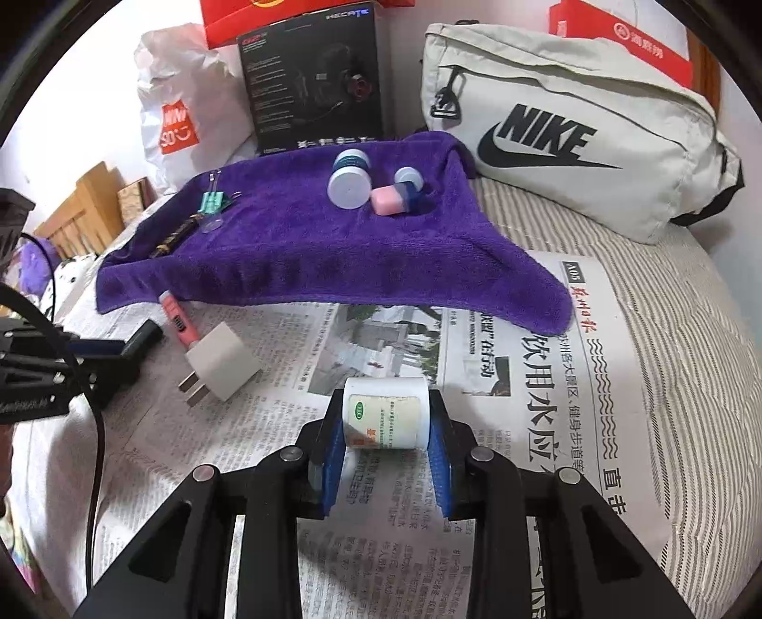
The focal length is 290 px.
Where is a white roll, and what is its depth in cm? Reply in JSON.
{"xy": [385, 413], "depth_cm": 10.0}
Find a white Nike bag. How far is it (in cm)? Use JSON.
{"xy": [577, 123], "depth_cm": 17.5}
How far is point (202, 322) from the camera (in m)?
0.172
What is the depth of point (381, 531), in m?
0.089
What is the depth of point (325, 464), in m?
0.074
